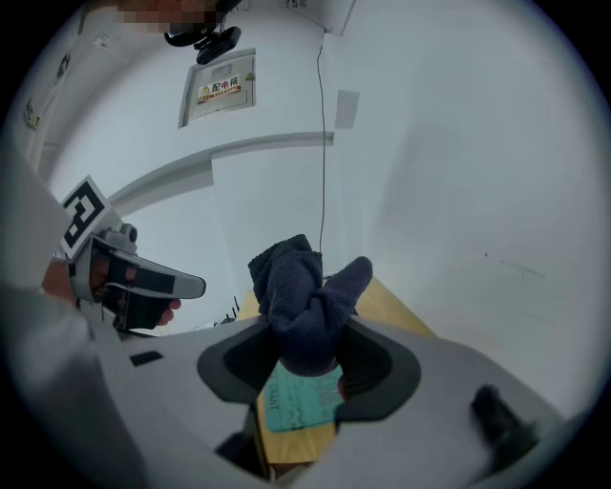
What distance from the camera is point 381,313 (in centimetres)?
44.5

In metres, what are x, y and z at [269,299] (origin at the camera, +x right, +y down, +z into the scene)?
(-0.028, 0.042, 0.102)

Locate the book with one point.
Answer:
[301, 401]

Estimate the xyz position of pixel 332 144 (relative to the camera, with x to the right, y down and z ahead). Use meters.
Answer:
(0.137, -0.544, 0.694)

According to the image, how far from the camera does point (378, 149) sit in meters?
0.486

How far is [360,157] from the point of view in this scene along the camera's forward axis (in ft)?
2.078

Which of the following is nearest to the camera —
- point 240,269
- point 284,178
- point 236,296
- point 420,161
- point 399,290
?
point 420,161

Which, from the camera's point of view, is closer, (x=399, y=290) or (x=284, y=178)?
(x=399, y=290)

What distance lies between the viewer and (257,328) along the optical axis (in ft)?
0.255

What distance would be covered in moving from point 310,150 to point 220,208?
580mm

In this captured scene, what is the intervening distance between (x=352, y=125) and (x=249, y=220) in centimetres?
74.3

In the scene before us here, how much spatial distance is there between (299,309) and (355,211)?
725mm

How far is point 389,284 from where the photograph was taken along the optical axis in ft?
1.833

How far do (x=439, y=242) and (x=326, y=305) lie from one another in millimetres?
402

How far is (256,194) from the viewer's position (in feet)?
2.331

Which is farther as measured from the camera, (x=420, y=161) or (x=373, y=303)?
(x=373, y=303)

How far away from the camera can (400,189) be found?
0.426 metres

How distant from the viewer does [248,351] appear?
2.50 inches

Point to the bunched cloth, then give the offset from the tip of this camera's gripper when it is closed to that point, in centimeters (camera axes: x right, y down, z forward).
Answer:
[305, 302], offset (0.6, -1.2, -1.0)
